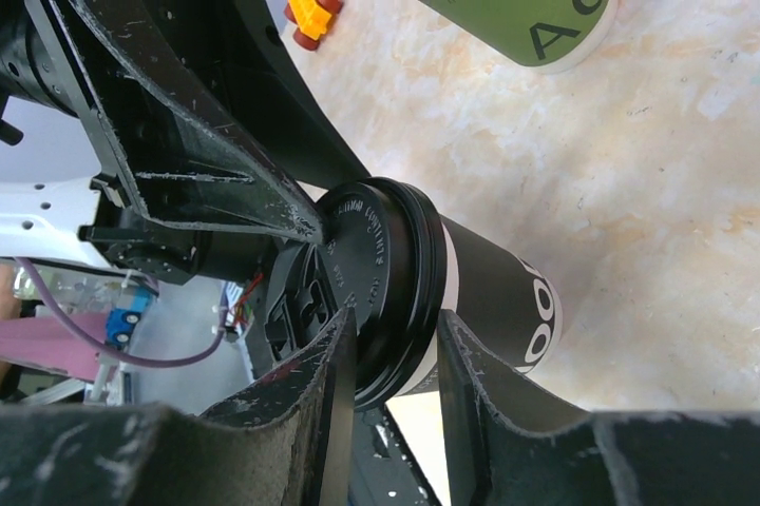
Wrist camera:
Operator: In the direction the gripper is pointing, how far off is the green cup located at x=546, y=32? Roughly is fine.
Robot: 15 cm.
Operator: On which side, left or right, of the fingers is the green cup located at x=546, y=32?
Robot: Right.
